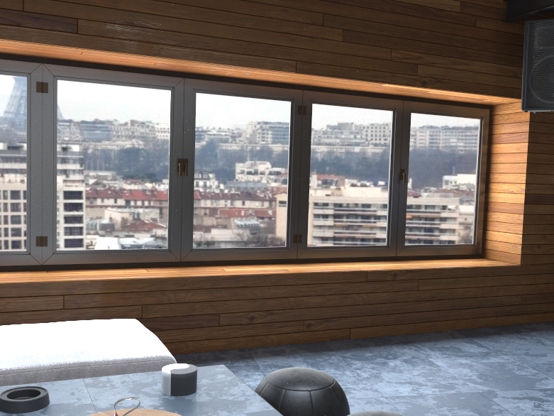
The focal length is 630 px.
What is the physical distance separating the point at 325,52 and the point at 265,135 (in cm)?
80

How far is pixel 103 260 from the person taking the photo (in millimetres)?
4463

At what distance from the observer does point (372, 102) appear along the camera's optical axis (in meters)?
5.27

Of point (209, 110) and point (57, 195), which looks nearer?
point (57, 195)

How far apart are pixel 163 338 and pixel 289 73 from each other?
6.65 ft

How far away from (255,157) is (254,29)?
100 cm

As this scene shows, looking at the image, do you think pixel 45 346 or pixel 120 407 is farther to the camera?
pixel 45 346

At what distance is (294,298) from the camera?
458cm

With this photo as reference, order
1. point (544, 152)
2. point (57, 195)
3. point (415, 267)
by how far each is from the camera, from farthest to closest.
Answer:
point (544, 152)
point (415, 267)
point (57, 195)

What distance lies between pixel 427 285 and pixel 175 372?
3238mm

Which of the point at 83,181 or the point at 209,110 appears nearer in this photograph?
the point at 83,181

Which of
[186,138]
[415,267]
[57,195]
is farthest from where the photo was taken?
[415,267]

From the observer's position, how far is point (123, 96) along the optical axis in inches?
176

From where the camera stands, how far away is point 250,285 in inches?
174

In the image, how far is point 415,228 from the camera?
5547 millimetres

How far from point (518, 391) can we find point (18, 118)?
3.60 meters

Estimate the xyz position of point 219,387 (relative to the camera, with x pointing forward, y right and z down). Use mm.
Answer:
(2309, -212, 664)

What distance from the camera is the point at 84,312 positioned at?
3987 millimetres

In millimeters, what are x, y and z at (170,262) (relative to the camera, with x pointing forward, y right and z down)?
(4663, -786, 402)

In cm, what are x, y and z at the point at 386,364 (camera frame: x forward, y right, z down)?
(414, 73, 104)

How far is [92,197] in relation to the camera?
443 centimetres

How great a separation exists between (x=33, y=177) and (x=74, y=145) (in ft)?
1.13

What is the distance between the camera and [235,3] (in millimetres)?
4279
